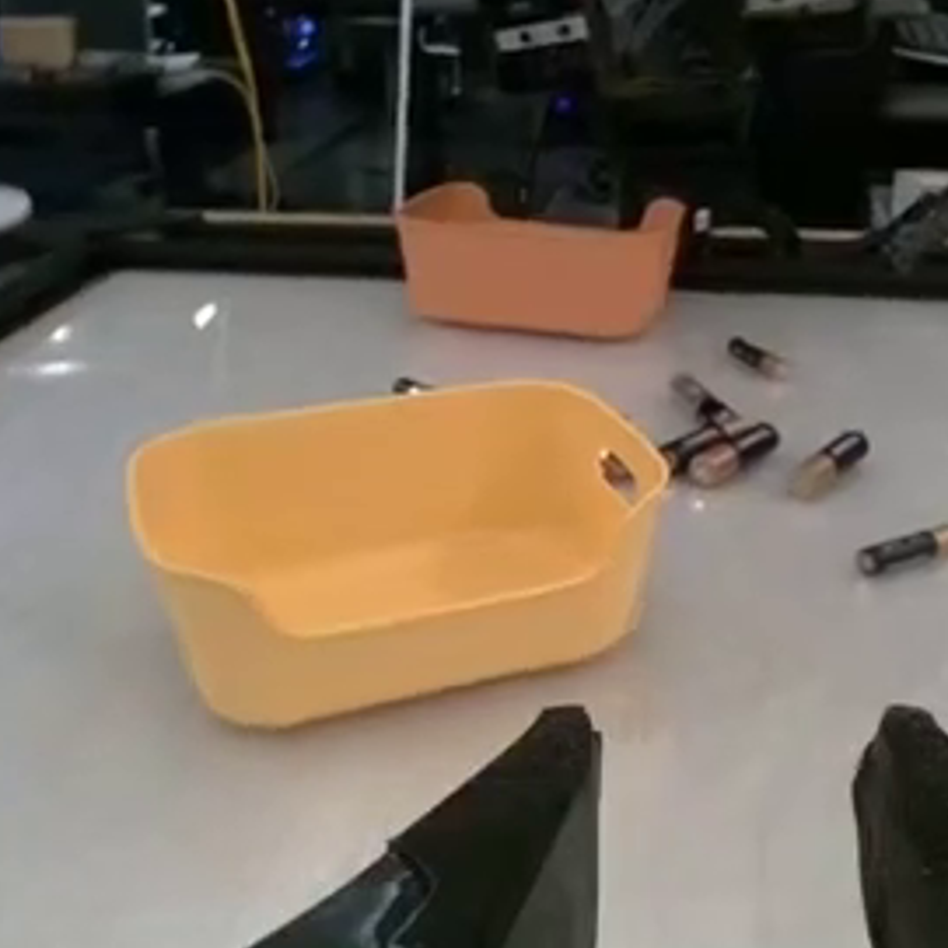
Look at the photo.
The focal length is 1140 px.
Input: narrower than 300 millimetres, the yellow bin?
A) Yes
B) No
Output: A
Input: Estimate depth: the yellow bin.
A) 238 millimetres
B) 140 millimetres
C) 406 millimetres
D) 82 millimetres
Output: C
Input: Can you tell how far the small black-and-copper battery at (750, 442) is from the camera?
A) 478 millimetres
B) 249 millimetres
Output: A
